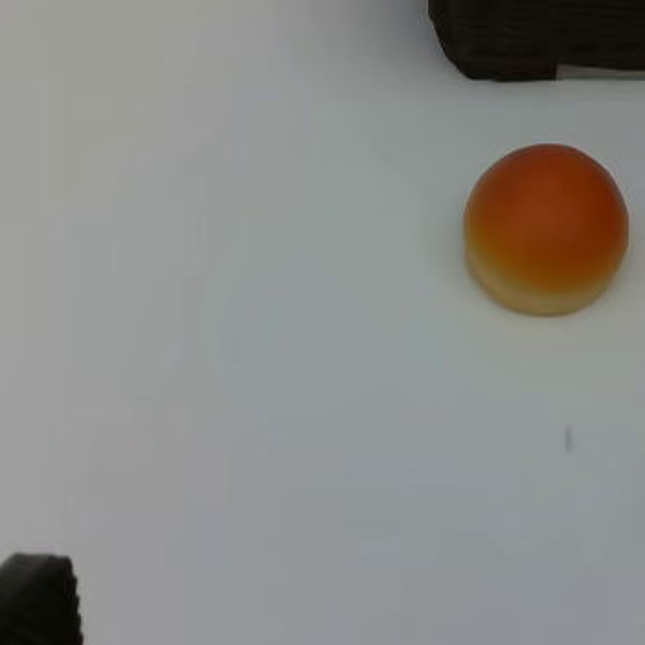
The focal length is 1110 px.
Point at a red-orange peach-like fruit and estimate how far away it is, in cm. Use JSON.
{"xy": [546, 225], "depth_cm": 42.3}
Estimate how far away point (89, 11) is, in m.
0.553
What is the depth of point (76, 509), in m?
0.402
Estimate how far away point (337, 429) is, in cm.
42.2
